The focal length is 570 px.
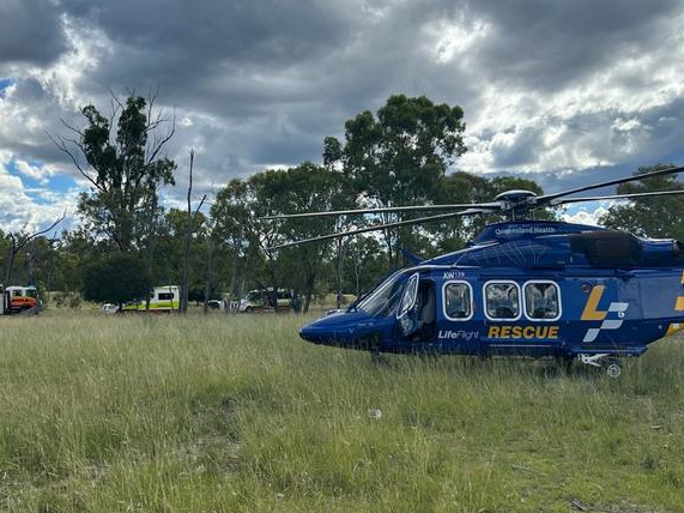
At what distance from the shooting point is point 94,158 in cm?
3557

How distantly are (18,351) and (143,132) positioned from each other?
2676cm

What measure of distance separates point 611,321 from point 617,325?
5.0 inches

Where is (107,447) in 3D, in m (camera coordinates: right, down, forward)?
(-2.23, 1.82, 5.44)

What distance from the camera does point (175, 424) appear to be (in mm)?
6176

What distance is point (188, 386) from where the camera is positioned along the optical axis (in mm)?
7663

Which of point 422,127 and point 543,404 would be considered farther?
point 422,127

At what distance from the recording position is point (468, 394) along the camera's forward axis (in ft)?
23.0

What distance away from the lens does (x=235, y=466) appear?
499cm

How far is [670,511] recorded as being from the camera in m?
4.00

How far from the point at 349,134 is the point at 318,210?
15.5ft

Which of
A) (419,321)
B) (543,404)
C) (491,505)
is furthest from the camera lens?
(419,321)

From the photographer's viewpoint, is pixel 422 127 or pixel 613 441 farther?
pixel 422 127

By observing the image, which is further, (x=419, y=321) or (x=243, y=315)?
(x=243, y=315)

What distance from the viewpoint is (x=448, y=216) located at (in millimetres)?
9096

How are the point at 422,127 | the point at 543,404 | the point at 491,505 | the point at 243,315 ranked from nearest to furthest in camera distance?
1. the point at 491,505
2. the point at 543,404
3. the point at 243,315
4. the point at 422,127

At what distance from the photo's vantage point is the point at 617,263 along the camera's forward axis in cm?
932

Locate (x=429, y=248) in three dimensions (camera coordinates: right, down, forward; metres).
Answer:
(5.05, -0.45, 32.47)

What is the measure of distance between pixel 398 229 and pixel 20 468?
2760 centimetres

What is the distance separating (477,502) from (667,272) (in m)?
7.25

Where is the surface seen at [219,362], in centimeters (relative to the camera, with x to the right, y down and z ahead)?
(-197, 171, 920)

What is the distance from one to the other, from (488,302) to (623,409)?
272 centimetres

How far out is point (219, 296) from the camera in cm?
5613
